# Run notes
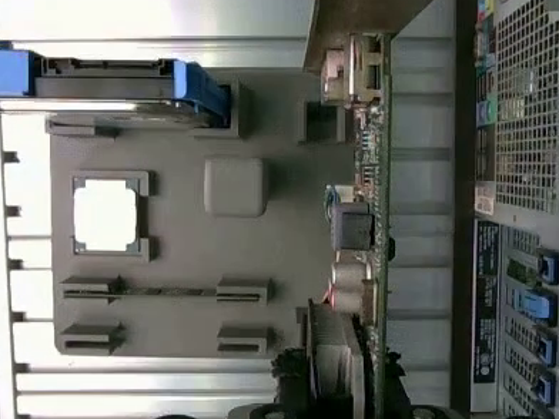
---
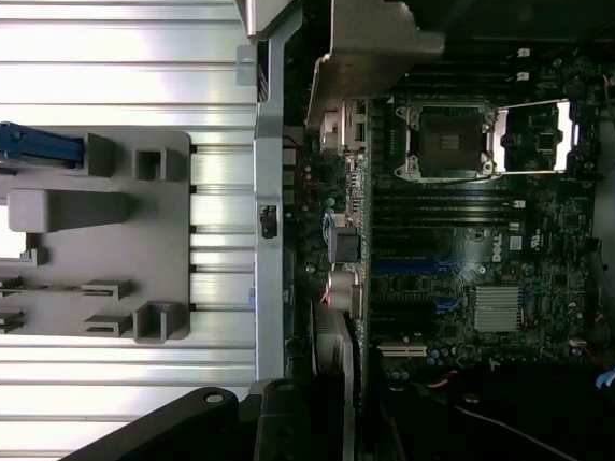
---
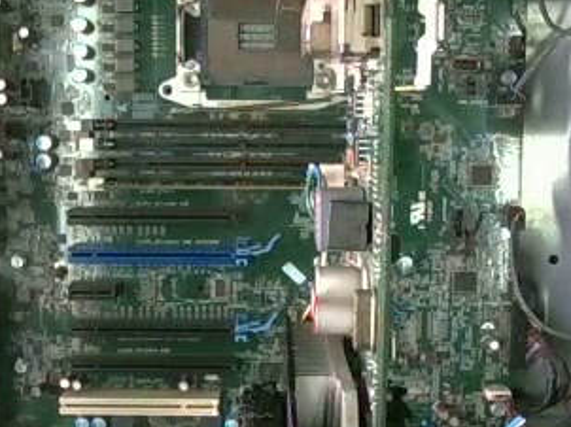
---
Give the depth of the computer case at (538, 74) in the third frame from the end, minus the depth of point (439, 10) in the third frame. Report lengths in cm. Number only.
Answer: -5.5
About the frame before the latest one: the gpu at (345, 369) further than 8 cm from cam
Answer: yes
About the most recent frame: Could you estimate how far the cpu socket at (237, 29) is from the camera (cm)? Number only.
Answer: 38.9
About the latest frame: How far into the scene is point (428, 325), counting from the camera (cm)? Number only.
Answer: 40.9
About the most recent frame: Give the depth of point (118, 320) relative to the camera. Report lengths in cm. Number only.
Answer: 40.6
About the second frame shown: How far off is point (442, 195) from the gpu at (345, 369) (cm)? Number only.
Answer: 30.9
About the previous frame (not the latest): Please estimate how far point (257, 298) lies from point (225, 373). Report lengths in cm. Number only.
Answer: 21.1
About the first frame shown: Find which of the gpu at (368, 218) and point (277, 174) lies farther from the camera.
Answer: point (277, 174)
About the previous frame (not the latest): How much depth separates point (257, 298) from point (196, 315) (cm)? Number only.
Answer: 17.2
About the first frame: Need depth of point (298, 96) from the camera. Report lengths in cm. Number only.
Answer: 39.9
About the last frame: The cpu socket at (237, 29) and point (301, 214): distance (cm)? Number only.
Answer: 10.4
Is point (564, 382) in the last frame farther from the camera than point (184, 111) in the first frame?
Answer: yes
